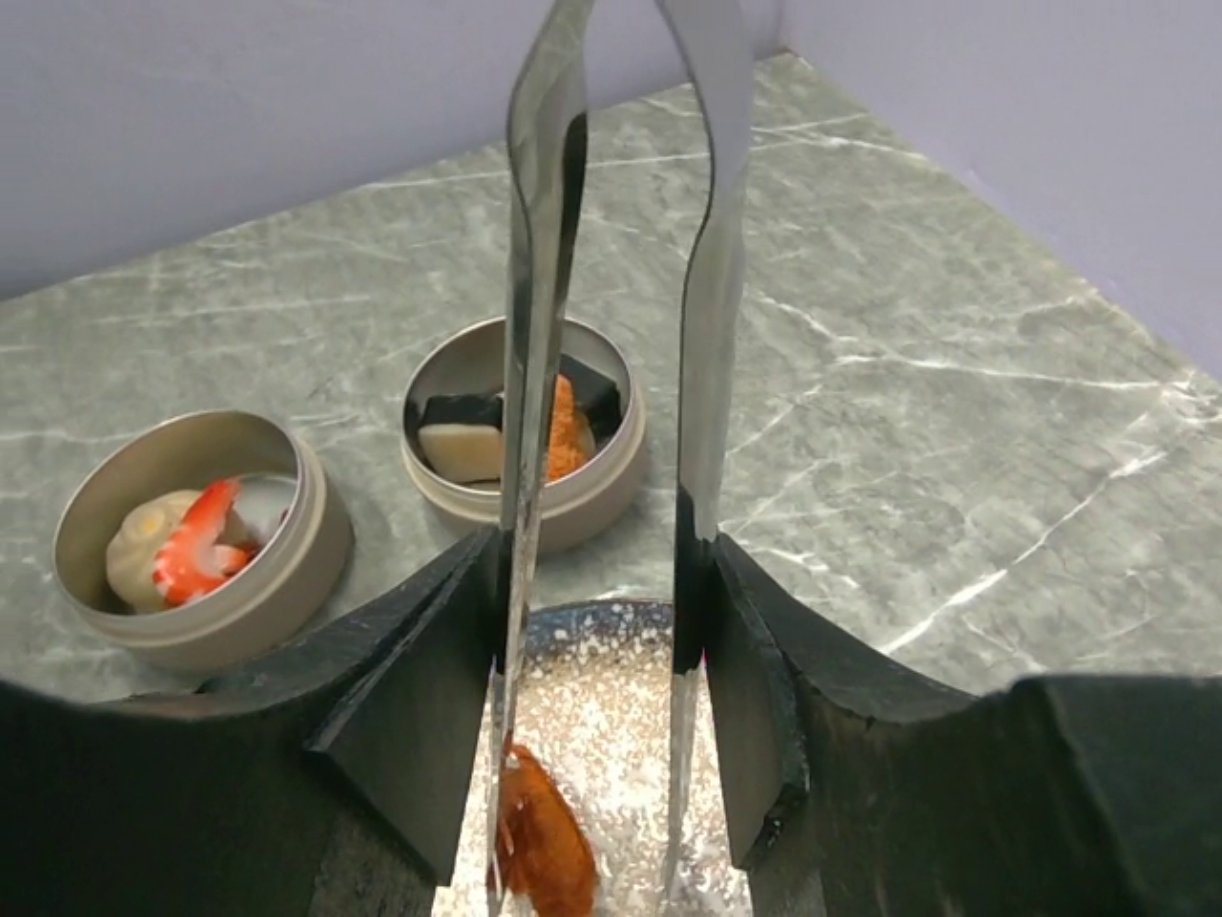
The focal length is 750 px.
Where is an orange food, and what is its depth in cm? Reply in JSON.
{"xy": [545, 858], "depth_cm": 25.8}
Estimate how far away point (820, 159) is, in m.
0.531
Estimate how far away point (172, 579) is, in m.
0.302
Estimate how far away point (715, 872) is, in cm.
26.4
